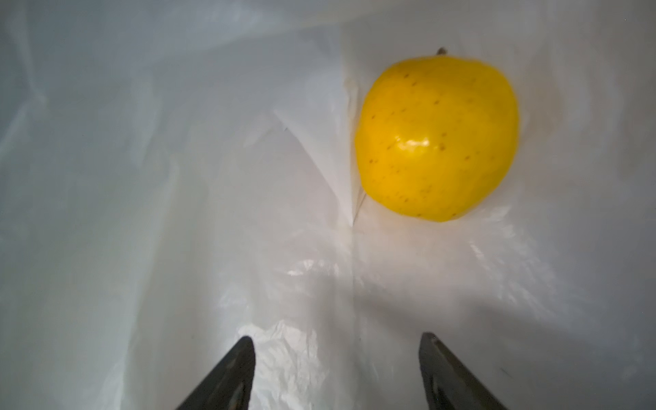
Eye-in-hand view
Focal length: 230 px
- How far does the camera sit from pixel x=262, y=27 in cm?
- About 26.4 cm
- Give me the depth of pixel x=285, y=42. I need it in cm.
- About 24.7 cm
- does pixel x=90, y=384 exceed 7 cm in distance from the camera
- Yes
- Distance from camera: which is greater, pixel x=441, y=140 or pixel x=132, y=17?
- Pixel x=132, y=17
